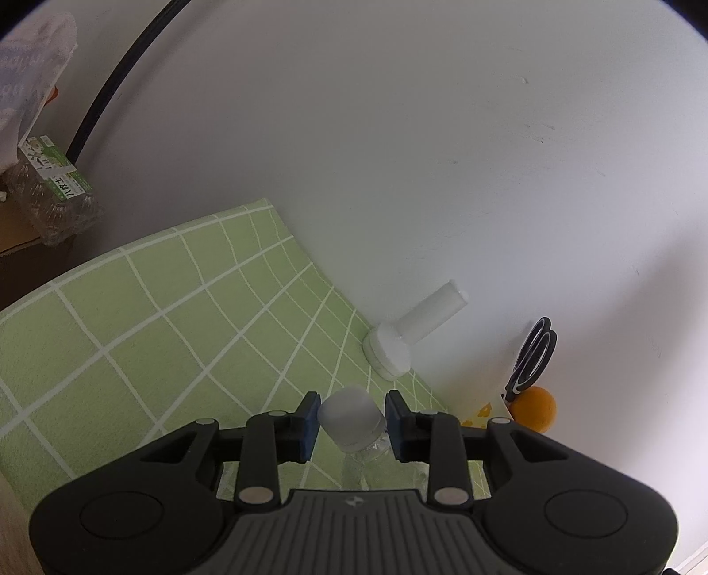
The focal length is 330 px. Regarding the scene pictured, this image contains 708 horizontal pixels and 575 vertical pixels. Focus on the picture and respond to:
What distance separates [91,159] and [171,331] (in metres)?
0.448

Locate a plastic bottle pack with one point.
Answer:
[53, 190]

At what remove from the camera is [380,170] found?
34.5cm

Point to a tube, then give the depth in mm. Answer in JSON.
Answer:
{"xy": [414, 334], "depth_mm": 367}

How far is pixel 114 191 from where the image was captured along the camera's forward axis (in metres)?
0.377

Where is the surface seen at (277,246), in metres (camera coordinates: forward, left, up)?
(0.315, 0.071, 0.072)

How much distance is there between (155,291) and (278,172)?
0.256 metres

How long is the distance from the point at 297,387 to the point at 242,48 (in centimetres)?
40.2

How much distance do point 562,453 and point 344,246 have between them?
1.127ft

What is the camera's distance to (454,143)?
1.057 feet

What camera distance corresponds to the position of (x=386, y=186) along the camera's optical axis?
35.2 centimetres

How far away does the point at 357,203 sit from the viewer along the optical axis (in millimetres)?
363

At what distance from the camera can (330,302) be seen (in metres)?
0.363

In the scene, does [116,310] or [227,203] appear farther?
[227,203]

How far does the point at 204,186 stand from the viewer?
0.370 metres

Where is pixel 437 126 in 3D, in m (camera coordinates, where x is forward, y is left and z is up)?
(0.316, -0.097, 0.217)

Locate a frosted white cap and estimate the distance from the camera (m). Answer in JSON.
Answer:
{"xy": [352, 418], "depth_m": 0.125}

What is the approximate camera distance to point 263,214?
0.300 m

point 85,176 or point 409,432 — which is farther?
point 85,176

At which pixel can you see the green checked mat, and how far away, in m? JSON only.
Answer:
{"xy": [146, 323], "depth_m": 0.143}

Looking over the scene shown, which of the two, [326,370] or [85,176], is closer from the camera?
[326,370]
